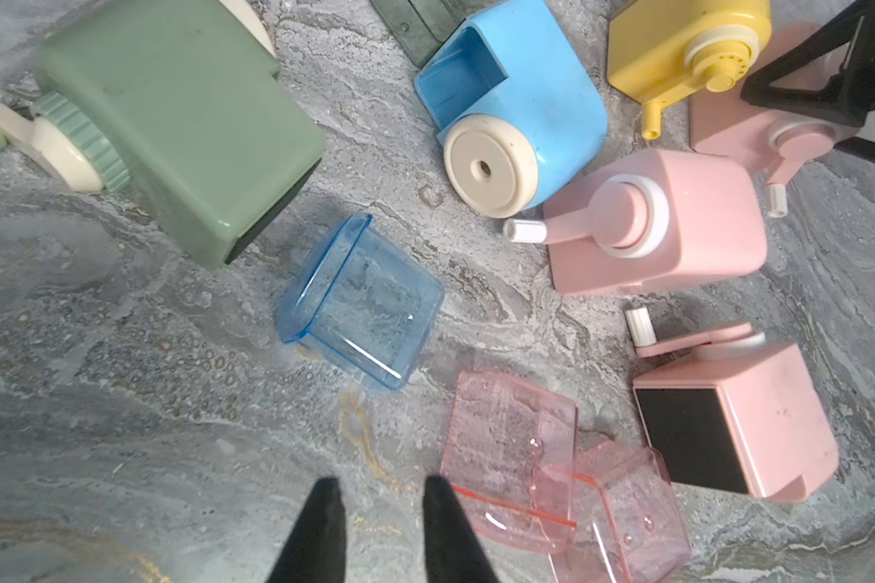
Determine the physical width of the blue sharpener @ <518, 100>.
7.4 cm.
Need depth of the blue sharpener @ <518, 100> from the camera.
21.0 cm.
Which sits in front relative to the camera, the slot sharpener @ <750, 413> or the green sharpener @ <181, 116>?
The green sharpener.
